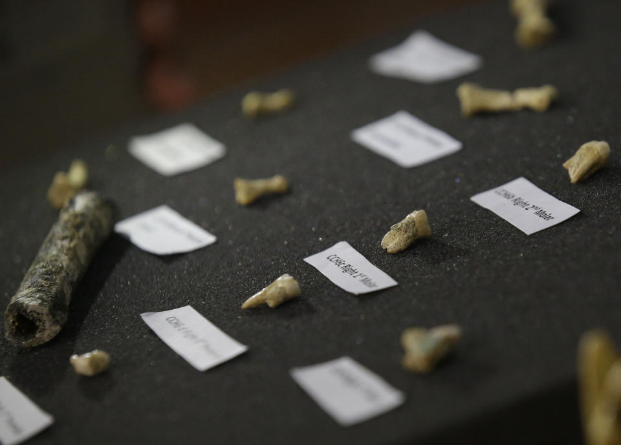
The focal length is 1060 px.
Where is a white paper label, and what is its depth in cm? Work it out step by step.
Position in the image: (348, 390)
Endpoints: (291, 373), (400, 404)
Apparent size = √((400 - 291)² + (404 - 373)²) = 113 px
True size ≈ 3.0 cm
Distance from the camera = focal length × true size / apparent size = 1060 × 3.0 / 113 = 28.1 cm
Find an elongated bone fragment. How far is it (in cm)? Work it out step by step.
Position in the image: (57, 270)
Endpoints: (17, 344), (98, 195)
Apparent size = √((98 - 17)² + (344 - 195)²) = 170 px
True size ≈ 5.5 cm
Distance from the camera = focal length × true size / apparent size = 1060 × 5.5 / 170 = 34.3 cm
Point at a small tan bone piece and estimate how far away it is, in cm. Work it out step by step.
Position in the image: (503, 99)
Endpoints: (459, 99), (557, 95)
Apparent size = √((557 - 459)² + (99 - 95)²) = 98 px
True size ≈ 3.7 cm
Distance from the camera = focal length × true size / apparent size = 1060 × 3.7 / 98 = 40.0 cm
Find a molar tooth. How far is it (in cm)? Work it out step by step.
Position in the image: (275, 293)
Endpoints: (241, 307), (297, 283)
Apparent size = √((297 - 241)² + (307 - 283)²) = 61 px
True size ≈ 1.9 cm
Distance from the camera = focal length × true size / apparent size = 1060 × 1.9 / 61 = 33.0 cm
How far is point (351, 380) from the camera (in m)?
0.282
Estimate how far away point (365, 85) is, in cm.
46.2
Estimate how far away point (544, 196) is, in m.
0.337
